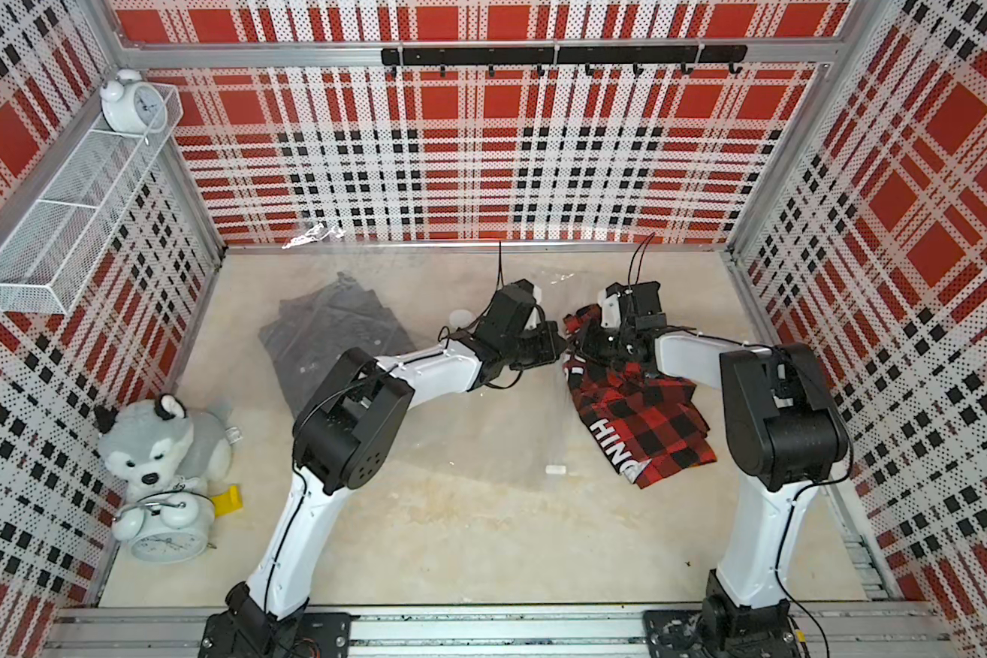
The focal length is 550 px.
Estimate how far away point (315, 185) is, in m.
1.163
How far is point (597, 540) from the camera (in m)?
0.844
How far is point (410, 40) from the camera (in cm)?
91.4
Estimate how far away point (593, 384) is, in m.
0.983
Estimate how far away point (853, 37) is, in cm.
88.3
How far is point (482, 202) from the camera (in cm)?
121.8
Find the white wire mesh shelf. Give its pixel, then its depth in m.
(43, 266), 0.694 m
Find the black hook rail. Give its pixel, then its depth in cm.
(636, 56), 89.3 cm
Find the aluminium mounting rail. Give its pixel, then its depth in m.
(888, 641), 0.760 m
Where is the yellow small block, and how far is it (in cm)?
(230, 502), 85.0 cm
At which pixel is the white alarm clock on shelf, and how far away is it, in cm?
(129, 104), 81.0 cm
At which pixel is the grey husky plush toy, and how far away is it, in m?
(158, 445), 0.739 m
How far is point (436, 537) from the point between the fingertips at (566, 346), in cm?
38.7
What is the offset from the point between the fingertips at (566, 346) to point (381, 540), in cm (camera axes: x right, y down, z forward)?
-31.1, 28.7, -13.4
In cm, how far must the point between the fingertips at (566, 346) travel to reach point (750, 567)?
44.5
